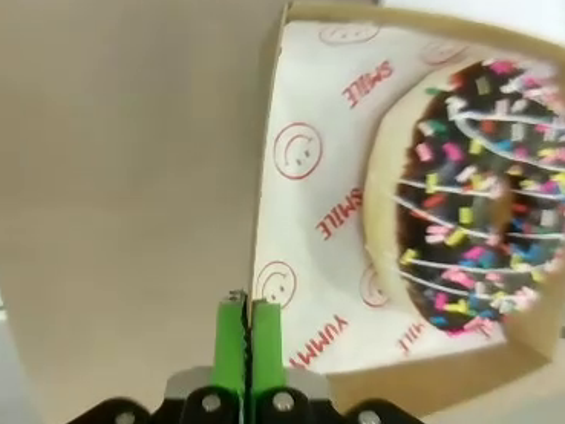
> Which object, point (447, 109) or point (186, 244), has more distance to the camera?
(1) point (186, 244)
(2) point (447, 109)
1
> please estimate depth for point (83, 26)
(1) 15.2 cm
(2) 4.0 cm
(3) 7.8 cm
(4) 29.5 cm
4
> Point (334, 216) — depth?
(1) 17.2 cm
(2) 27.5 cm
1
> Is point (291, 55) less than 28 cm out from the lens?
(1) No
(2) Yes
2
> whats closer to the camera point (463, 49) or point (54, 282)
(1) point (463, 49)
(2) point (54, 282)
1
